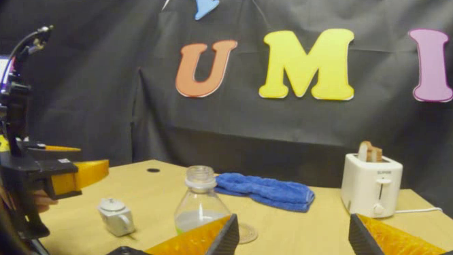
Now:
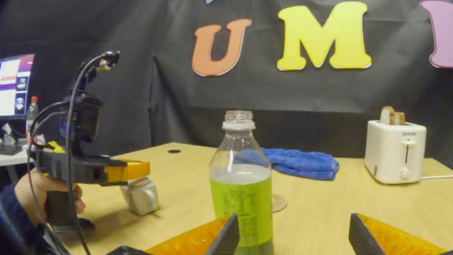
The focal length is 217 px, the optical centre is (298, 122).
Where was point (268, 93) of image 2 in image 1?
[248, 120]
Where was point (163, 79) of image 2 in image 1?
[147, 94]
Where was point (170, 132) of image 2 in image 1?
[151, 151]
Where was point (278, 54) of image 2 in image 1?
[261, 80]
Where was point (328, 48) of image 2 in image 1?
[311, 77]
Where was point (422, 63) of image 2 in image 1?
[404, 96]
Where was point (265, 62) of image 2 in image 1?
[248, 88]
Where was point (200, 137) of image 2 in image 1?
[179, 158]
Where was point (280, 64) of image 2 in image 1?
[262, 91]
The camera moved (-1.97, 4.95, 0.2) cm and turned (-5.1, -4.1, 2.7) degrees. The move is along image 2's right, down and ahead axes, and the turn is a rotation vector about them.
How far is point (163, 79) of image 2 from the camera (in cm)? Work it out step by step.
Same point in image 1: (147, 94)
Lens distortion: too large to triangulate
Depth ≈ 102.7 cm
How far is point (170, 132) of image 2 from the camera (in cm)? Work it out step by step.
Same point in image 1: (151, 151)
Lens distortion: too large to triangulate
Depth ≈ 102.6 cm
